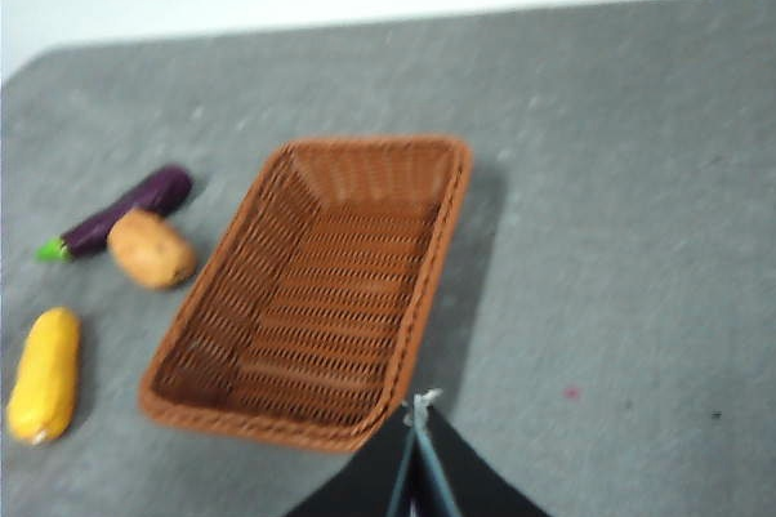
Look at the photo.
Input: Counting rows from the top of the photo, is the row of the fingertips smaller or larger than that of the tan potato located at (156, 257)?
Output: larger
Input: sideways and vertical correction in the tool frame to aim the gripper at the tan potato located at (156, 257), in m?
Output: left: 0.232 m / down: 0.075 m
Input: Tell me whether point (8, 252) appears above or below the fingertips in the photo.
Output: above
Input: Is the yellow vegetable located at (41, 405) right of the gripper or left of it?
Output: left
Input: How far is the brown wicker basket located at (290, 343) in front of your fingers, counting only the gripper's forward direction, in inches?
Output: 12.1 in
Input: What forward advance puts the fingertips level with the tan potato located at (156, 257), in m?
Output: 0.377 m
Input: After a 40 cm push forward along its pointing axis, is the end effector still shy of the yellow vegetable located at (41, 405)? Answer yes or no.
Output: no
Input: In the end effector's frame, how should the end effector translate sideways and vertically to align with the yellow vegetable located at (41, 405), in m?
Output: left: 0.294 m / down: 0.165 m
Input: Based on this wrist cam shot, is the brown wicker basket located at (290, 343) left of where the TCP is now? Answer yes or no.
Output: yes
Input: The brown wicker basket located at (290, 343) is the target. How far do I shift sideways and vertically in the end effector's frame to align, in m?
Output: left: 0.105 m / down: 0.126 m
